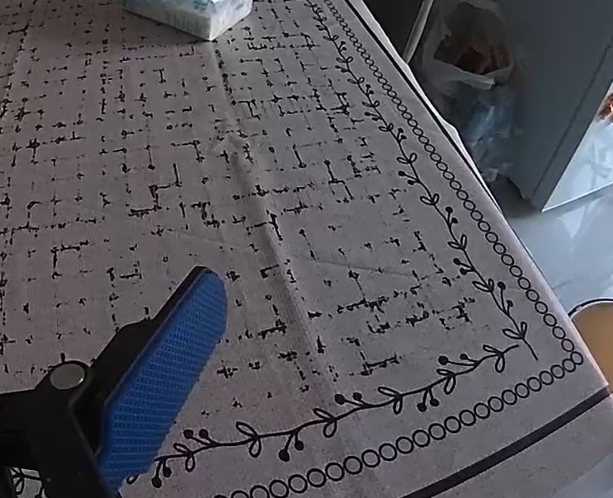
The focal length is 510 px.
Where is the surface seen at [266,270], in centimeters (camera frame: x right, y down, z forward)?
(-2.7, 1.5, 34.2)

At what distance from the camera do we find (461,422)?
11.28 inches

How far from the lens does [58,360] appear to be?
0.283m

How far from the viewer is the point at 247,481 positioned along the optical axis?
257 mm

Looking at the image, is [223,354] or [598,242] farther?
[598,242]

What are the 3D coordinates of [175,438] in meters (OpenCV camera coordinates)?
(-0.077, 0.109, 0.268)

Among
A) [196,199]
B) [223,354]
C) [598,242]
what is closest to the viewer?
[223,354]

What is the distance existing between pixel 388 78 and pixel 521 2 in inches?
38.37

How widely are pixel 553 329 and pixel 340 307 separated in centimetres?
15.1

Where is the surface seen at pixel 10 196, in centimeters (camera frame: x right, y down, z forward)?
(-23.3, -2.5, 34.7)

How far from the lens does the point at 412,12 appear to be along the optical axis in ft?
2.761

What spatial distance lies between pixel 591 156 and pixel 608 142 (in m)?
0.064

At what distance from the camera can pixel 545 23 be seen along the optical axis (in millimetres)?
1129

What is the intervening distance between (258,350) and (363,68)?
1.081ft

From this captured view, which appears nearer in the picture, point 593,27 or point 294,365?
point 294,365

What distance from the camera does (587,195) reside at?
147.3 cm

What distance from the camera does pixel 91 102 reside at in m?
0.421

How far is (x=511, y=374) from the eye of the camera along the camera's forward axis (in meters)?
0.307

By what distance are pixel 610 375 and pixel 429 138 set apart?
2.166ft

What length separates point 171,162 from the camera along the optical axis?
1.280 feet

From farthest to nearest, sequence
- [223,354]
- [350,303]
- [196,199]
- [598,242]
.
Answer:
[598,242]
[196,199]
[350,303]
[223,354]

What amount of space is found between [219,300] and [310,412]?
18.3 cm
